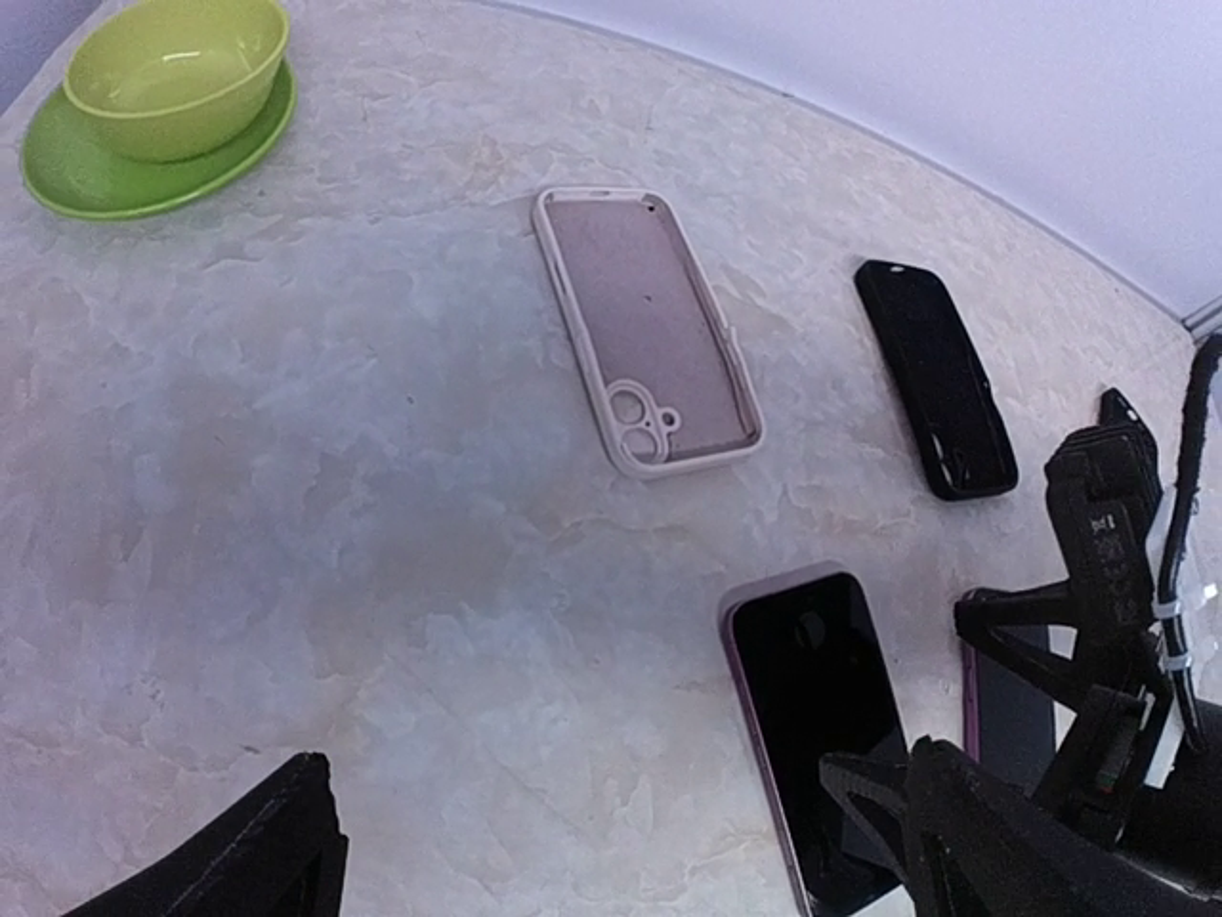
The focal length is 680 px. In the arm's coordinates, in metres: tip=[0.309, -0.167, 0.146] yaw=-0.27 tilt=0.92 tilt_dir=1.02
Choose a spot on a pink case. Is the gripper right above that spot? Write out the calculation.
Pink case: pixel (669, 383)
Going straight down, the gripper lands at: (483, 763)
Gap right in the picture ≈ 0.075 m
Gap up in the picture ≈ 0.160 m
Picture right, in the arm's axes = (cos(yaw), sin(yaw)) = (cos(-0.27), sin(-0.27)) = (0.964, -0.267)
Picture up, in the arm's axes = (-sin(yaw), cos(yaw)) = (0.267, 0.964)
Move = gap right × picture right + gap up × picture up = 0.075 × (0.964, -0.267) + 0.160 × (0.267, 0.964) = (0.115, 0.134) m
Target = tip + move = (0.309, -0.167) + (0.115, 0.134) = (0.424, -0.033) m
Length of the move = √(0.115² + 0.134²) = 0.177 m
Lined up (within 0.02 m)? 0.177 ≥ 0.02, so no
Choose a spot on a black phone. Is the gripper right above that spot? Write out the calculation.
Black phone: pixel (1007, 715)
Going straight down, the gripper lands at: (483, 763)
Gap right in the picture ≈ 0.256 m
Gap up in the picture ≈ 0.000 m
Picture right, in the arm's axes = (cos(yaw), sin(yaw)) = (cos(-0.27), sin(-0.27)) = (0.964, -0.267)
Picture up, in the arm's axes = (-sin(yaw), cos(yaw)) = (0.267, 0.964)
Move = gap right × picture right + gap up × picture up = 0.256 × (0.964, -0.267) + 0.000 × (0.267, 0.964) = (0.247, -0.068) m
Target = tip + move = (0.309, -0.167) + (0.247, -0.068) = (0.556, -0.235) m
Length of the move = √(0.247² + (-0.068)²) = 0.256 m
Lined up (within 0.02 m)? 0.256 ≥ 0.02, so no
